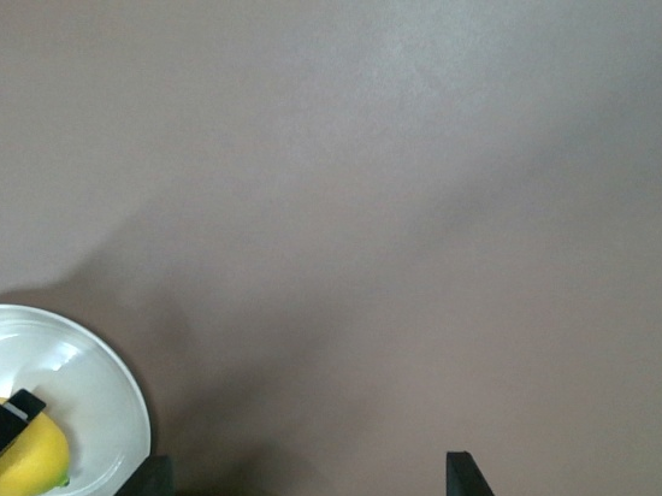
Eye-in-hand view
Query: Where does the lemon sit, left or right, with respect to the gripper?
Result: left
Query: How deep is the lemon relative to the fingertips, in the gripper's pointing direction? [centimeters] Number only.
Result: 13.8
